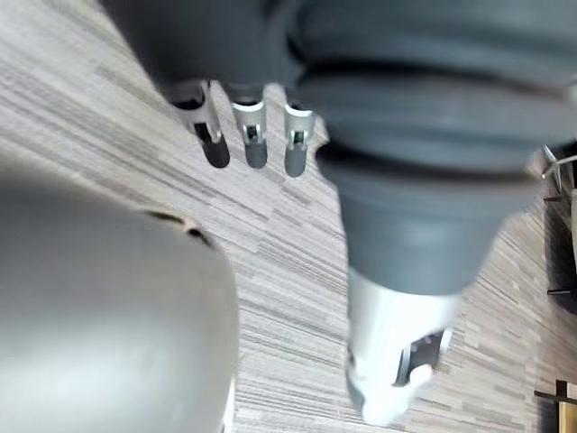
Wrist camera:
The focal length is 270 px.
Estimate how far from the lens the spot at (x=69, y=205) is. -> 7.3cm, roughly.
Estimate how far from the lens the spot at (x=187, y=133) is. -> 64.1cm, roughly.
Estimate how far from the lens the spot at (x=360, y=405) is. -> 10.1cm, roughly.
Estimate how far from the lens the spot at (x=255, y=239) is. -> 69.1cm, roughly.
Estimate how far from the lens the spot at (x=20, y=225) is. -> 6.2cm, roughly.
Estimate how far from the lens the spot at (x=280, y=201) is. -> 74.7cm, roughly.
